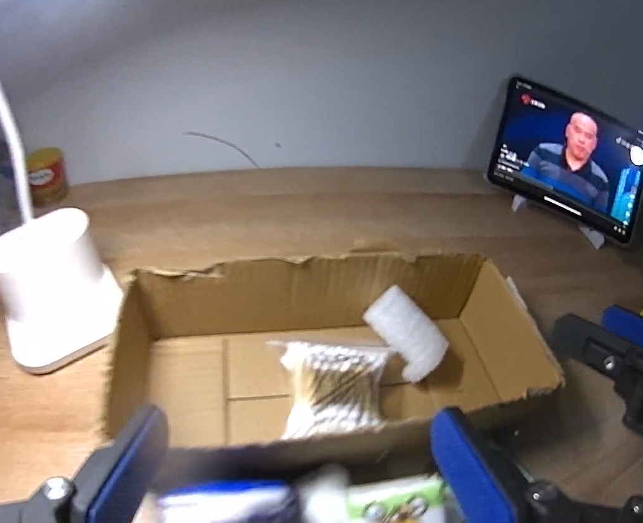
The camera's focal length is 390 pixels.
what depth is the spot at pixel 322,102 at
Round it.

Around 18 inches

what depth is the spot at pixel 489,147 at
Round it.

Around 22 inches

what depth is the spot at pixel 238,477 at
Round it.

Around 7 inches

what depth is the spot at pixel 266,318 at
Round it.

Around 11 inches

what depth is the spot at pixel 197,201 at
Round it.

Around 17 inches

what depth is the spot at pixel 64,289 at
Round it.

Around 10 inches

